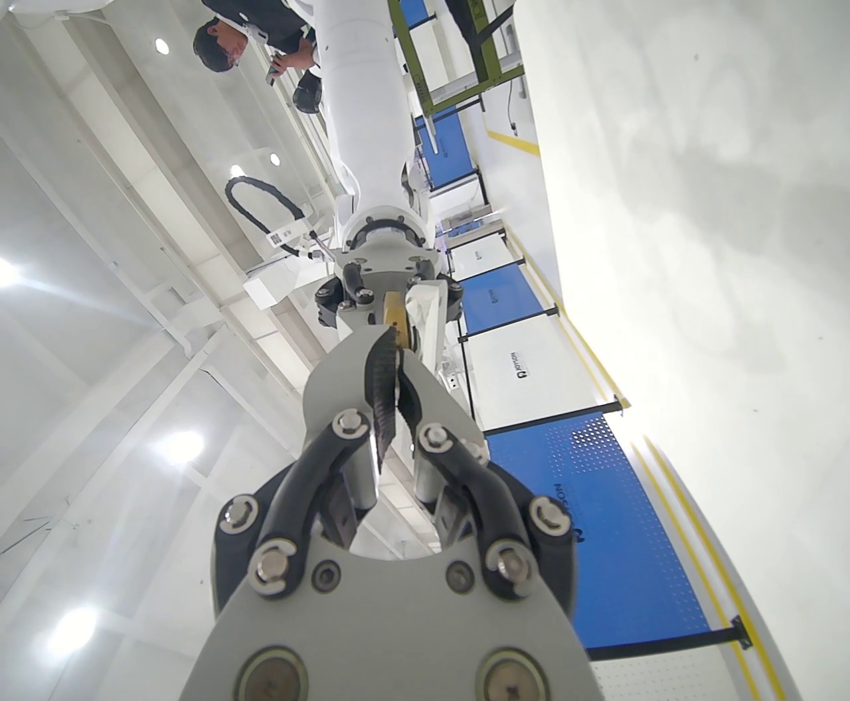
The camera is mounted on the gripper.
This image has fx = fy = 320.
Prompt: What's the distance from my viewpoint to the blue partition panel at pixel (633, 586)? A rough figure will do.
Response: 156cm or so.

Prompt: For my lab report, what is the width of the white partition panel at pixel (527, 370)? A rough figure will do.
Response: About 99cm, judging by the image.

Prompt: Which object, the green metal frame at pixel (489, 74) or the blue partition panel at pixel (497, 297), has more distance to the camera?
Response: the blue partition panel

